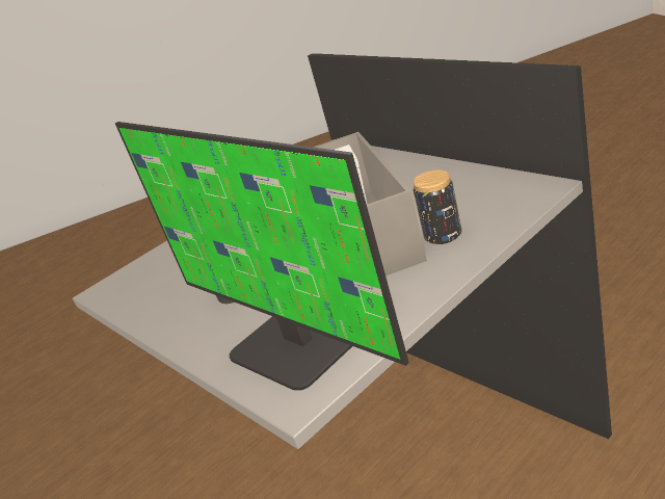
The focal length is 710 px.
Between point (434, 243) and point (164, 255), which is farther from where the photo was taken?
point (164, 255)

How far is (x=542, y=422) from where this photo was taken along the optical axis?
7.058ft

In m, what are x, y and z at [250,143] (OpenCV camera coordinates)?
(-0.123, -0.160, 1.086)

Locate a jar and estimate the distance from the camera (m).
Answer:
(436, 207), 1.494 m

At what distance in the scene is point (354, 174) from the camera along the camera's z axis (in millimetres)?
960

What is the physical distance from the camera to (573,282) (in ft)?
5.935

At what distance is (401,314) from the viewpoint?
137.1 centimetres

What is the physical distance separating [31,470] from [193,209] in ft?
5.746

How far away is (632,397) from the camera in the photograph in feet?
7.012

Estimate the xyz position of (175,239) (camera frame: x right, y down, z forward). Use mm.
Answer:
(-317, -20, 1454)

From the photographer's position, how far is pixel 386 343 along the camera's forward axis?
3.709 feet

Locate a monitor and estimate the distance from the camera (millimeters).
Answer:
(272, 244), 1203 millimeters

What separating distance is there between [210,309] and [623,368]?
4.607 ft

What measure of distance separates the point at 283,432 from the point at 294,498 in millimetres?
1076

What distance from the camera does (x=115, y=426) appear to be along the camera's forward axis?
8.838 feet

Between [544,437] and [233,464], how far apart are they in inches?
39.65

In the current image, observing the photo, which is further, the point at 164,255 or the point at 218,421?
the point at 218,421

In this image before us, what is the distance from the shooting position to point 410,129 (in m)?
1.955

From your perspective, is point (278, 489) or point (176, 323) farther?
point (278, 489)
